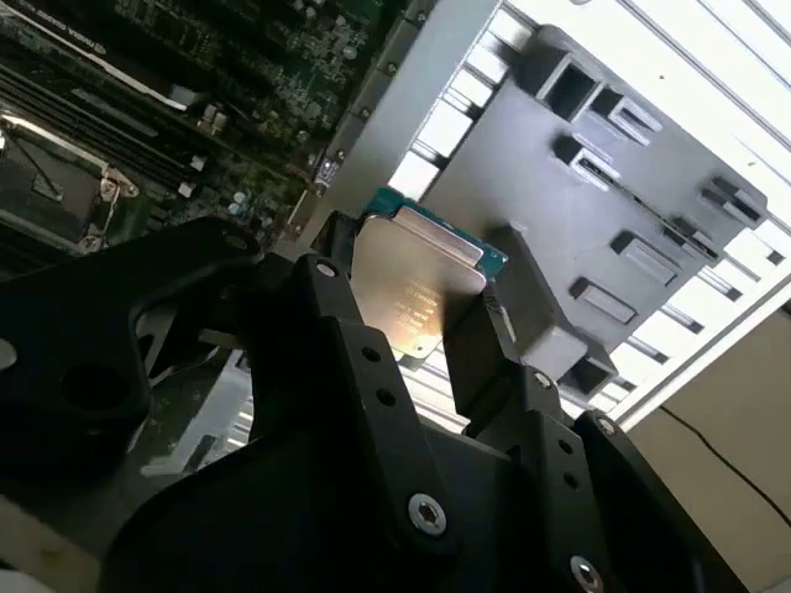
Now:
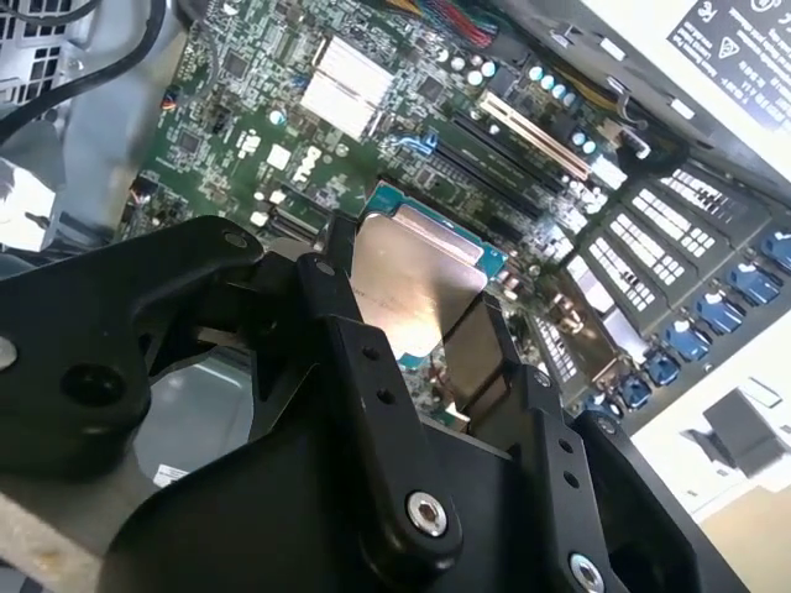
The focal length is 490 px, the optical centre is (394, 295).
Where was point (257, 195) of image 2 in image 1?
out of view
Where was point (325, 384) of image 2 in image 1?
on the gripper
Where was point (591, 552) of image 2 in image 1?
on the gripper
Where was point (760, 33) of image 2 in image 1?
out of view
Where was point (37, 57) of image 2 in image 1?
out of view
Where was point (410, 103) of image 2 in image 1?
out of view
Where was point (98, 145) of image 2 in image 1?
out of view
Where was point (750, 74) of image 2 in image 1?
out of view
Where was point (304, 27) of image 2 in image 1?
out of view
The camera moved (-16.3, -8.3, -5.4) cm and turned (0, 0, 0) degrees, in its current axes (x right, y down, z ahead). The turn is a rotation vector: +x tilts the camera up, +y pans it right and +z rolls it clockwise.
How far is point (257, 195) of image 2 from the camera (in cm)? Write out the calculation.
In image 1: out of view, so can't triangulate
Estimated depth ≈ 32.6 cm
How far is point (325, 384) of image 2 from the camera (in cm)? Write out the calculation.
In image 1: it moves with the camera, so can't triangulate
Estimated depth ≈ 8.3 cm
